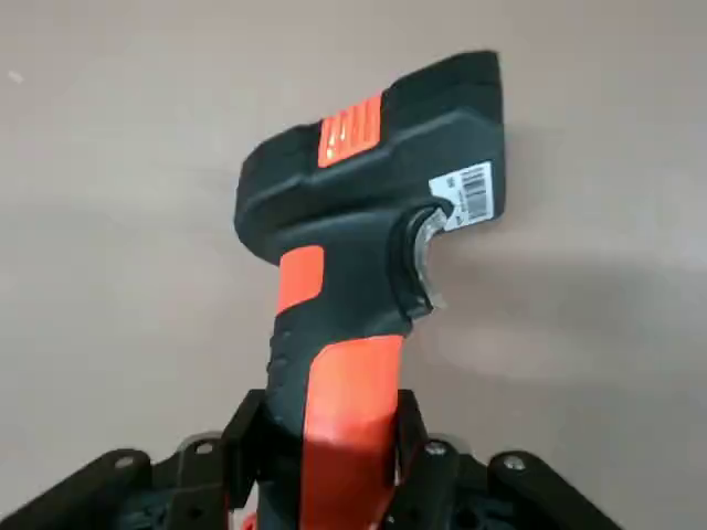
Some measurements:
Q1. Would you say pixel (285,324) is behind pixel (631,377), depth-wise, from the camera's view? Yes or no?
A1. No.

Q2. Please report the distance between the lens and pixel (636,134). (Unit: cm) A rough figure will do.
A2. 20cm.

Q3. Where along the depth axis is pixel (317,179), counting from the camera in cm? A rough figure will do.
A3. 13cm.

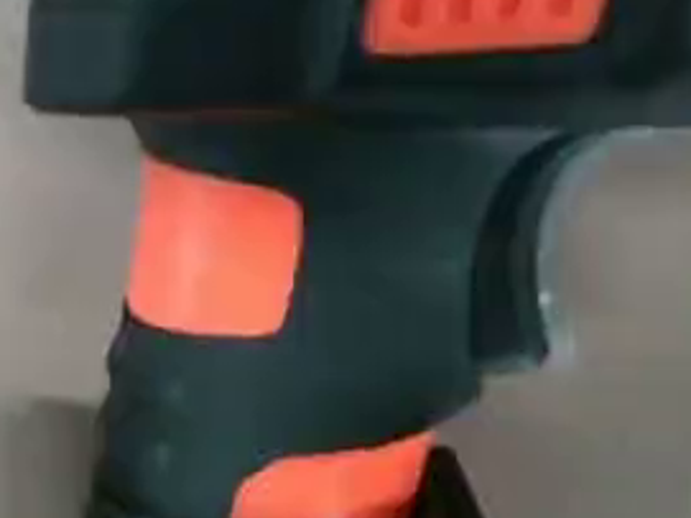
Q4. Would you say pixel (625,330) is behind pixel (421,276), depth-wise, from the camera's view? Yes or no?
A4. Yes.

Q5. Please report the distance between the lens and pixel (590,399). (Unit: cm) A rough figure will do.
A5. 17cm.

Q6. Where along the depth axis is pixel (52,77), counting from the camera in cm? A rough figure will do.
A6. 11cm.

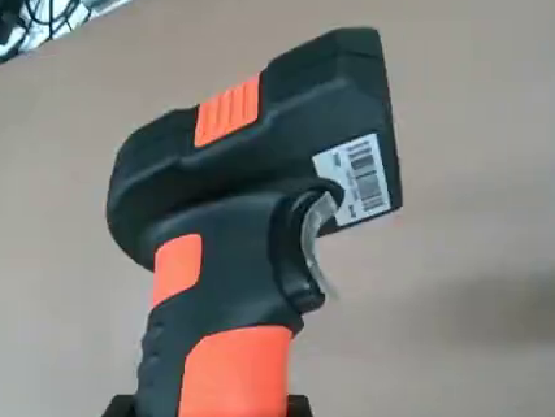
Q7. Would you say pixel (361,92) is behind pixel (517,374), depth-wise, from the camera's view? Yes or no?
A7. No.

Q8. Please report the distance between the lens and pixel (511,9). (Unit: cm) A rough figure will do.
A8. 48cm.

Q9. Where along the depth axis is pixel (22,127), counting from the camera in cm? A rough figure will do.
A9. 72cm.

